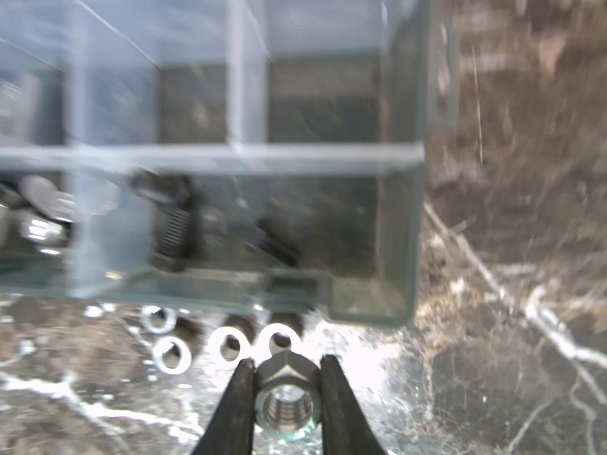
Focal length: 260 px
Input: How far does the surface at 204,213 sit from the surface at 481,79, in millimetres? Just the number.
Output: 176
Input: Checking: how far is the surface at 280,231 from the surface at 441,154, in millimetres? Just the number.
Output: 102
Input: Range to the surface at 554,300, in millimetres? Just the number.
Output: 150
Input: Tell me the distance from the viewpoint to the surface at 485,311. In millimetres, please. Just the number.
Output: 153
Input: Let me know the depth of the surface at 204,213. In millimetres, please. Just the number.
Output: 161
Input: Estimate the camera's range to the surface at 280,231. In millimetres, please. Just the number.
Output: 158
